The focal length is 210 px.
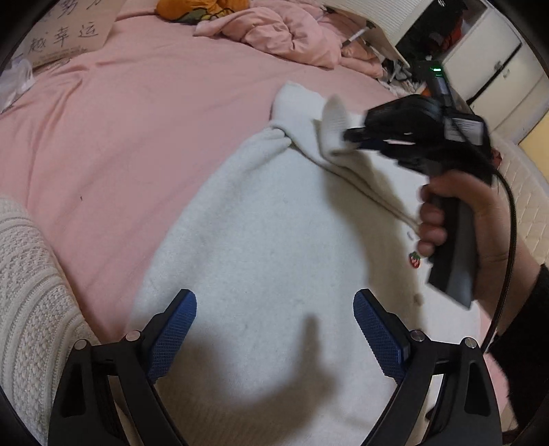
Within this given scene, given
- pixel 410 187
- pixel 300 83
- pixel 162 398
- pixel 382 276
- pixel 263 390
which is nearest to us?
pixel 162 398

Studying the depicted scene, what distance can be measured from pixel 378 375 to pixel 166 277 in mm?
182

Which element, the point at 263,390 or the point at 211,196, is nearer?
the point at 263,390

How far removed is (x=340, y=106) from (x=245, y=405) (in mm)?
310

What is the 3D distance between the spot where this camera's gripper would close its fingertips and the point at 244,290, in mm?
20

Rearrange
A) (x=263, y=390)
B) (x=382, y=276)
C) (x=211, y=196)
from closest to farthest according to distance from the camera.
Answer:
(x=263, y=390) < (x=211, y=196) < (x=382, y=276)

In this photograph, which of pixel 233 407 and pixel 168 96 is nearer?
pixel 233 407

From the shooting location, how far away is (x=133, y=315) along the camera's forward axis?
0.091 metres

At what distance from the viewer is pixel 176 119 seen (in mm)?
183

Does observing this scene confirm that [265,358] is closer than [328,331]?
Yes

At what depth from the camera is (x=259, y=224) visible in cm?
16.0

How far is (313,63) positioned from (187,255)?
661 millimetres

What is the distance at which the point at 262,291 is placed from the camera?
139mm

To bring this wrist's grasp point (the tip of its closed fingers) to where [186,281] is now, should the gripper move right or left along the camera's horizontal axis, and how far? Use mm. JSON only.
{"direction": "left", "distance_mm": 53}

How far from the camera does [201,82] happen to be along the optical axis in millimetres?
235

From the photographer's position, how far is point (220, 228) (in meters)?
0.142

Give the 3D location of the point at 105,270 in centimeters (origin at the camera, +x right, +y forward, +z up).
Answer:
(-11.0, 10.4, -2.4)

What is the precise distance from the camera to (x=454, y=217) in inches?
4.31

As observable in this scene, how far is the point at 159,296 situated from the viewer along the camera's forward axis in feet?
0.335

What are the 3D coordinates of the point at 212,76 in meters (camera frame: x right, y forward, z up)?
(-0.096, 0.254, 0.245)

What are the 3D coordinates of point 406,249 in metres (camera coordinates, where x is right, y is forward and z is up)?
(0.161, 0.221, -0.020)

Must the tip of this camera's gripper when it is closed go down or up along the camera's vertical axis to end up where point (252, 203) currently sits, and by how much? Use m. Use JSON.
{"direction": "up", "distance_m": 0.059}

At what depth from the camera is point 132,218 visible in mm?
126

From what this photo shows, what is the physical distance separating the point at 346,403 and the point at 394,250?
0.547ft

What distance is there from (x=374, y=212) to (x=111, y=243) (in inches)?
10.17

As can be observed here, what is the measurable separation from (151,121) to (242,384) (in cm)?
24.2

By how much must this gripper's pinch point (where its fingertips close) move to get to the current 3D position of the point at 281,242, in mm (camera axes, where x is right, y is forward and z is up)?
(6, 31, 28)
